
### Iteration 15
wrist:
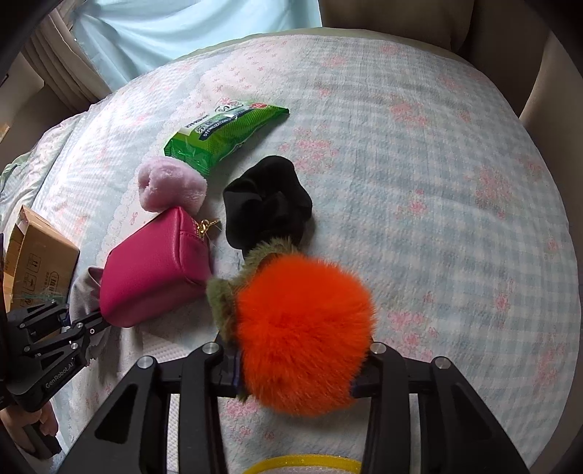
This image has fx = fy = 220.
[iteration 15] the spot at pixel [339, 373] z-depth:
64 millimetres

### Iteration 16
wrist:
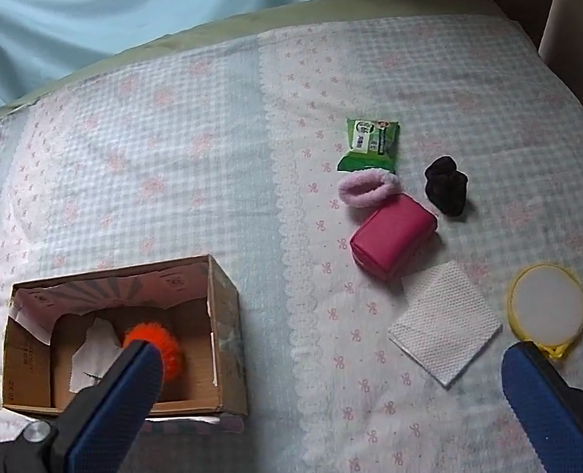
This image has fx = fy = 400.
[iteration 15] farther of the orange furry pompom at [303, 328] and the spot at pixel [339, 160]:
the spot at pixel [339, 160]
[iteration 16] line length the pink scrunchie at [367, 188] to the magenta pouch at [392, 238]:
77 millimetres
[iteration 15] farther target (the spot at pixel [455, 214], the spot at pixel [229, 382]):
the spot at pixel [455, 214]
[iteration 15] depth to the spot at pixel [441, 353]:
105 millimetres
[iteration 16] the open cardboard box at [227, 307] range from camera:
439 millimetres
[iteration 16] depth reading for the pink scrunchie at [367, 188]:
496 millimetres
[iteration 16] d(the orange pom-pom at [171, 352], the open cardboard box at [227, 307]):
88 millimetres
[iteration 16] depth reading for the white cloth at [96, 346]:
496 millimetres
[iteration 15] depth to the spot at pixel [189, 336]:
144 millimetres
